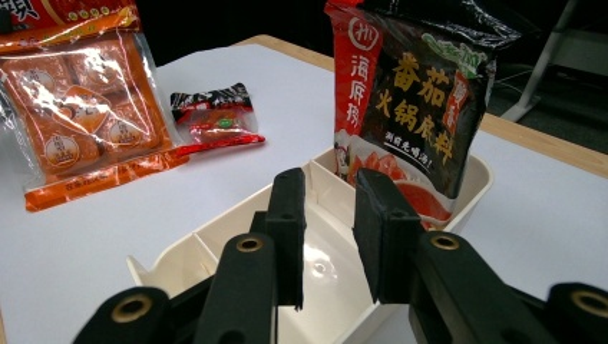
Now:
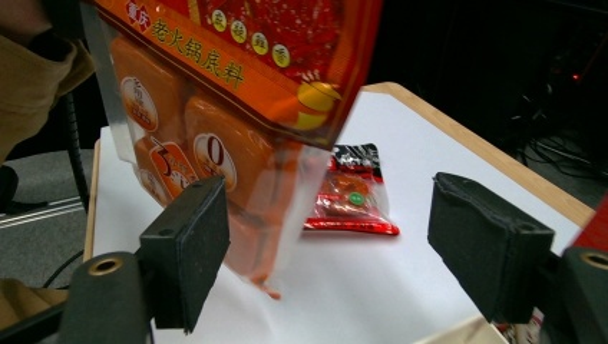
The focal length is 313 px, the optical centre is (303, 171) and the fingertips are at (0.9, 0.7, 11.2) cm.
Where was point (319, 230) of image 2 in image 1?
[196, 152]
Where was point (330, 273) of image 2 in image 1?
[211, 182]
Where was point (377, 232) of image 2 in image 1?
[246, 143]
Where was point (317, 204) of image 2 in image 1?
[190, 133]
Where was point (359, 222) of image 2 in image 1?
[229, 139]
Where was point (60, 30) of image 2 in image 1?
out of view
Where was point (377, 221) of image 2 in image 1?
[245, 135]
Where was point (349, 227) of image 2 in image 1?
[221, 144]
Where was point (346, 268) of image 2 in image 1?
[225, 176]
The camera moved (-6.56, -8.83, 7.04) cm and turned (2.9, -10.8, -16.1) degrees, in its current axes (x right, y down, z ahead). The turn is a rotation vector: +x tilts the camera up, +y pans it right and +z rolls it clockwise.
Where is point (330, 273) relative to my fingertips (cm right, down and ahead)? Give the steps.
Match in image 1: (211, 182)
Lens distortion: small
Without the rotation = (211, 182) rotated by (-2.9, 10.8, 16.1) degrees = (270, 180)
Parallax in y = 180 − 273 = -93 px
Pixels from centre = 180 − 171 = 9 px
Depth = (focal length × move down − pixels from centre × move ahead) ÷ parallax = (313 × (-8.83) − 9 × 7.04) ÷ (-93) = (-2763.79 − 63.36) ÷ (-93) = -2827.15 ÷ (-93) = 30.4 cm
Right of the camera = (x − centre x) × depth ÷ focal length = (330 − 303) × 30.4 ÷ 313 = 2.6 cm
Down from the camera = (y − centre y) × depth ÷ focal length = (273 − 171) × 30.4 ÷ 313 = 9.9 cm
From the fingertips = (right, down, depth) − fingertips = (2.6, 9.9, 30.4) − (0.9, 0.7, 11.2) = (1.7, 9.2, 19.2) cm
Would the fingertips close on that exact spot? no
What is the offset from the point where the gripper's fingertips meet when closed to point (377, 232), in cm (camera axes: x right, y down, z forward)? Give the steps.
Match in image 1: (246, 143)
Lens distortion: small
Without the rotation = (246, 143) rotated by (-2.9, 10.8, 16.1) degrees = (313, 153)
Parallax in y = 153 − 232 = -79 px
Pixels from centre = 153 − 171 = -18 px
Depth = (focal length × move down − pixels from centre × move ahead) ÷ parallax = (313 × (-8.83) − (-18) × 7.04) ÷ (-79) = (-2763.79 − (-126.72)) ÷ (-79) = -2637.07 ÷ (-79) = 33.4 cm
Right of the camera = (x − centre x) × depth ÷ focal length = (377 − 303) × 33.4 ÷ 313 = 7.9 cm
Down from the camera = (y − centre y) × depth ÷ focal length = (232 − 171) × 33.4 ÷ 313 = 6.5 cm
From the fingertips = (right, down, depth) − fingertips = (7.9, 6.5, 33.4) − (0.9, 0.7, 11.2) = (7.0, 5.8, 22.2) cm
Would the fingertips close on that exact spot? no
